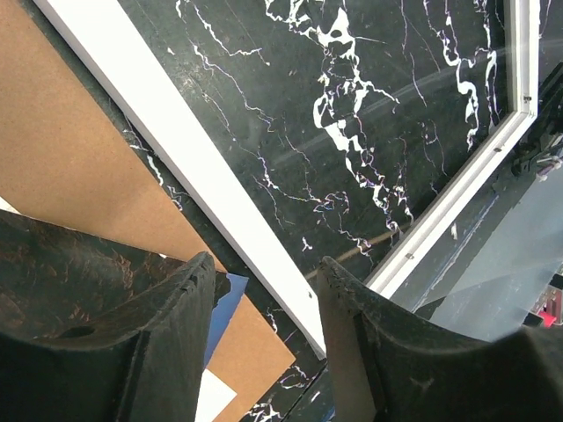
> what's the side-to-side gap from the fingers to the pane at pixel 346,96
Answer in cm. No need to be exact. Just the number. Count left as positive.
-6
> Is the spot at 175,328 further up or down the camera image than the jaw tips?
down
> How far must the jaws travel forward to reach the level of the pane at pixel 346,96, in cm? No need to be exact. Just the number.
15
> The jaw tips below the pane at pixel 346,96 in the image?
yes
